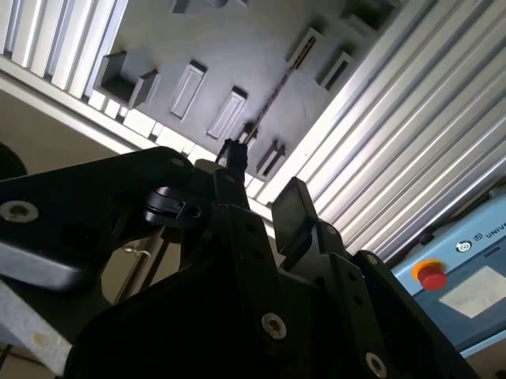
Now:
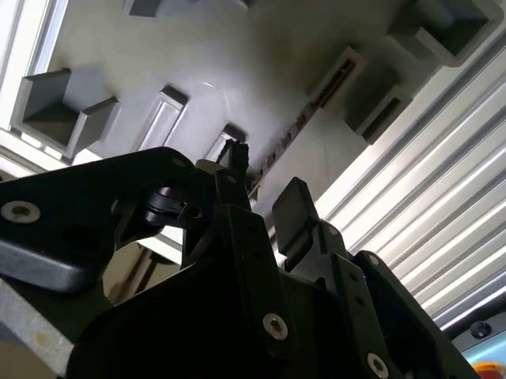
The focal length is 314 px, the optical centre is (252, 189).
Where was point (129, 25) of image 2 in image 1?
[168, 19]
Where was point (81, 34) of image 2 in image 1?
[134, 27]
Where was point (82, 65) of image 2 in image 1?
[134, 48]
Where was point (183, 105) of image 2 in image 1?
[203, 73]
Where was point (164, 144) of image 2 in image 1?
[189, 104]
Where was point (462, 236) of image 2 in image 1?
[409, 166]
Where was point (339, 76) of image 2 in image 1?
[306, 47]
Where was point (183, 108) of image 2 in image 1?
[203, 75]
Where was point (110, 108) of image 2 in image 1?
[153, 77]
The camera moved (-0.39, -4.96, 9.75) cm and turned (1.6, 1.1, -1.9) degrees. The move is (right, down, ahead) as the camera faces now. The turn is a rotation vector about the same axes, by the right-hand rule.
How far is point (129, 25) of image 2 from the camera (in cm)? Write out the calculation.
Same point in image 1: (168, 19)
Lens distortion: small
Corrected for the turn = (168, 19) rotated by (-1.6, -1.1, 1.9) degrees = (168, 27)
Shift in x = 168 - 129 = 39 px
Pixels from centre = 168 - 252 = -84 px
Depth = (focal length × move right - pixels from centre × move ahead) / shift = (314 × (-0.39) - (-84) × 9.75) / 39 = (-122.46 - (-819)) / 39 = 696.54 / 39 = 17.9 cm
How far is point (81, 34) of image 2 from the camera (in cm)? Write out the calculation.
Same point in image 1: (134, 27)
Lens distortion: small
Corrected for the turn = (134, 27) rotated by (-1.6, -1.1, 1.9) degrees = (134, 33)
Shift in x = 134 - 81 = 53 px
Pixels from centre = 134 - 252 = -118 px
Depth = (focal length × move right - pixels from centre × move ahead) / shift = (314 × (-0.39) - (-118) × 9.75) / 53 = (-122.46 - (-1150.5)) / 53 = 1028.04 / 53 = 19.4 cm
